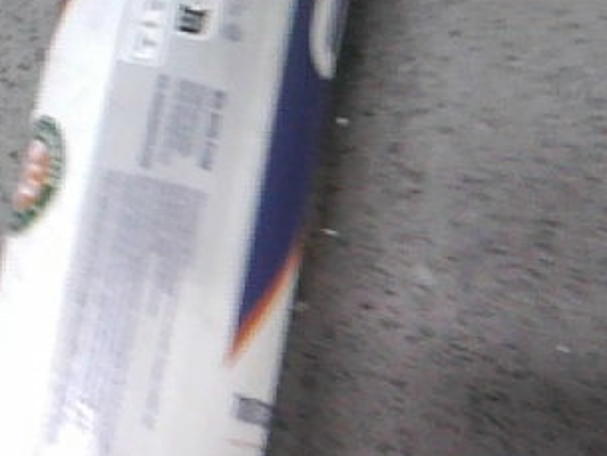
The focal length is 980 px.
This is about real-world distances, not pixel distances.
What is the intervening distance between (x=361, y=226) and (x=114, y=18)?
0.097 m

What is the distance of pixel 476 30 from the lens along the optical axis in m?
0.308

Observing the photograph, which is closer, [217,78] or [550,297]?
[217,78]

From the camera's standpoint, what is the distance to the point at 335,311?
0.952 ft

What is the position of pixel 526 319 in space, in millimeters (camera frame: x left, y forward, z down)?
(-65, 284, 27)

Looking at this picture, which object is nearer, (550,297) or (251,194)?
(251,194)

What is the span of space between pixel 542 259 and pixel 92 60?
0.457 ft

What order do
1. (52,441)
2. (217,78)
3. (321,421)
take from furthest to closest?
(321,421) → (217,78) → (52,441)

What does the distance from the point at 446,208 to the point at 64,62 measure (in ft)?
0.388

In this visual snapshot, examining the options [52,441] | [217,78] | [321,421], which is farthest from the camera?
[321,421]

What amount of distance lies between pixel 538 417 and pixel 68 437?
13.4 centimetres

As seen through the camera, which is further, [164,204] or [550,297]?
[550,297]

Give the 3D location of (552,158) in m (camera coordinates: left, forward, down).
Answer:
(-0.074, 0.296, -0.021)

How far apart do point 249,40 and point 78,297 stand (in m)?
0.075

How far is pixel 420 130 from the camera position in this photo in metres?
0.302

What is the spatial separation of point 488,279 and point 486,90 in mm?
59

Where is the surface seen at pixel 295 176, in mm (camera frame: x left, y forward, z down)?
(2, 252, -13)

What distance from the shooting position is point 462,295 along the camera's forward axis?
11.33 inches

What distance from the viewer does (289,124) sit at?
0.249 m

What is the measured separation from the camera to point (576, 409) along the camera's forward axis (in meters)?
0.277

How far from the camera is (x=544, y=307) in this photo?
0.285 m

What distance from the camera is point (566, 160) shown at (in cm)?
29.5

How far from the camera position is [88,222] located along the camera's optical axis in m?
0.228
